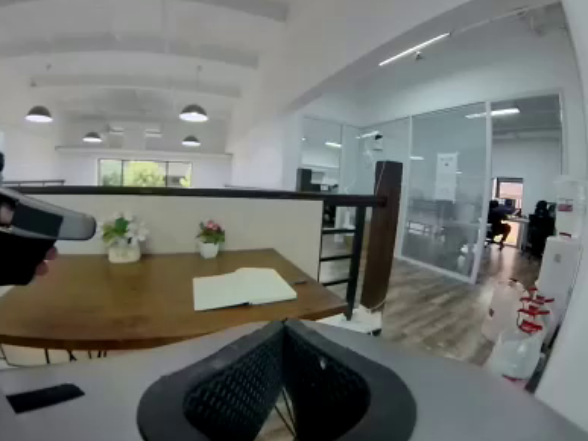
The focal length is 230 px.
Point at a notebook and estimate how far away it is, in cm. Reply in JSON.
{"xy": [243, 289], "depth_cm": 64.2}
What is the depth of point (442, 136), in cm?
284.3
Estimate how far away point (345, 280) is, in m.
1.515
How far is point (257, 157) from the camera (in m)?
4.542
